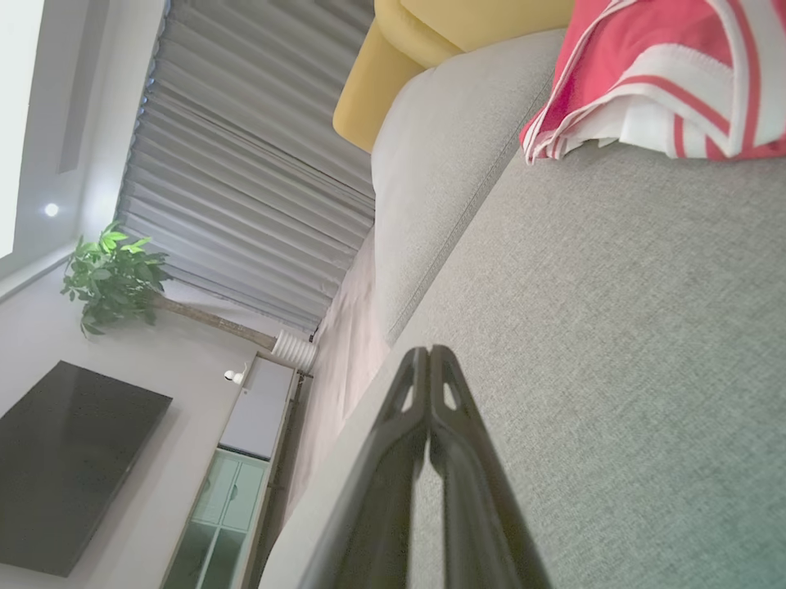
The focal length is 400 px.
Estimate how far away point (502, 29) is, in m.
0.85
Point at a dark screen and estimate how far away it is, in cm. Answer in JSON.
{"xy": [39, 467], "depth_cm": 202.5}
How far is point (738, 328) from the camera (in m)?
0.14
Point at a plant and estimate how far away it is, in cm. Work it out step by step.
Pixel: (115, 277)
Edge pixels: (97, 335), (128, 236)
Apparent span = √((128 - 97)² + (335 - 236)²) = 104 px
Actual span ≈ 80.0 cm
Depth = focal length · actual span / apparent span = 400 · 80.0 / 104 = 307.7 cm
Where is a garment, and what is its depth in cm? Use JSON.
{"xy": [685, 74], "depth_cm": 14.6}
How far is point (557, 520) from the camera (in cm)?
16.8
